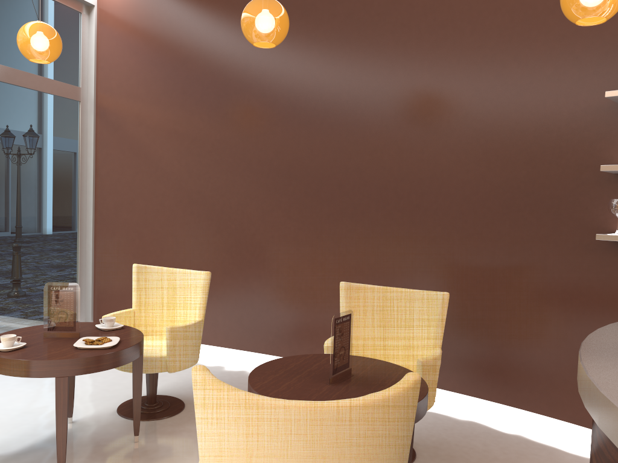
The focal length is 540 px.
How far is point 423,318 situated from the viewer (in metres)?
3.48

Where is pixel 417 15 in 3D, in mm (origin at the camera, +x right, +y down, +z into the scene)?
(861, -1720, 4253)

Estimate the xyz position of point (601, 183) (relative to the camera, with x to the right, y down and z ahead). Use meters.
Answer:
(1.91, -0.31, 3.49)

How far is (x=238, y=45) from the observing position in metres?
5.02

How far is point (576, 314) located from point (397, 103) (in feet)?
6.81

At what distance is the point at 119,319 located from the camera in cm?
399

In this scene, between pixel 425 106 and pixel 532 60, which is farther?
pixel 425 106

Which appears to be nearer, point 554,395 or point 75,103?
point 554,395

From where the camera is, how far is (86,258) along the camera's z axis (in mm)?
5723

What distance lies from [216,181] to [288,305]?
1.38 m

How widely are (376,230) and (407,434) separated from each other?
2.90 m

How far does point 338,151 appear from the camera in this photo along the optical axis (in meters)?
4.63

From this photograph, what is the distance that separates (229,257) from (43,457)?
7.93 ft

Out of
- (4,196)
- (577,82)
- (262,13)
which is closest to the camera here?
(262,13)

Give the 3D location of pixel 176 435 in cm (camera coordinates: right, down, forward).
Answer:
(-86, 133, 348)

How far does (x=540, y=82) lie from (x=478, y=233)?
1149 mm

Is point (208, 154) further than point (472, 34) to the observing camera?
Yes

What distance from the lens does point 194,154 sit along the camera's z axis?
17.2ft

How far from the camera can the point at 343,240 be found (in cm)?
464

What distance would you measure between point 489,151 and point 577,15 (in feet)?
4.58

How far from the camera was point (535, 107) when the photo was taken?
3762 mm

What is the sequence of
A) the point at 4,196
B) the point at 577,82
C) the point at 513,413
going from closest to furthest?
1. the point at 577,82
2. the point at 513,413
3. the point at 4,196

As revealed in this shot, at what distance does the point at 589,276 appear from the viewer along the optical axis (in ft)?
11.6
